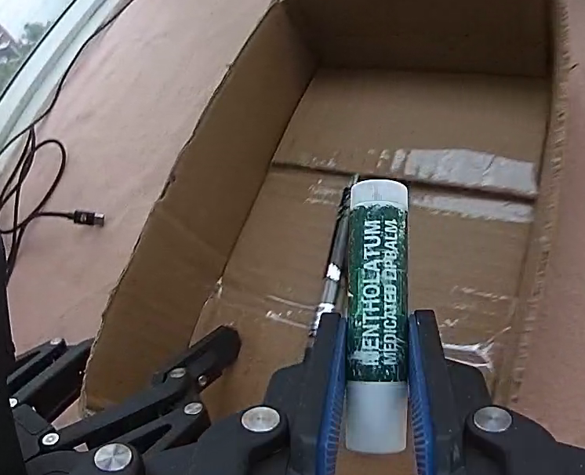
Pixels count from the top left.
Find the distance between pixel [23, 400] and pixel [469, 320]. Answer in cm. 20.2
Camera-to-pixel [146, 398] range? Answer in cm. 18.0
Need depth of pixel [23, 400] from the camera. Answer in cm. 18.2
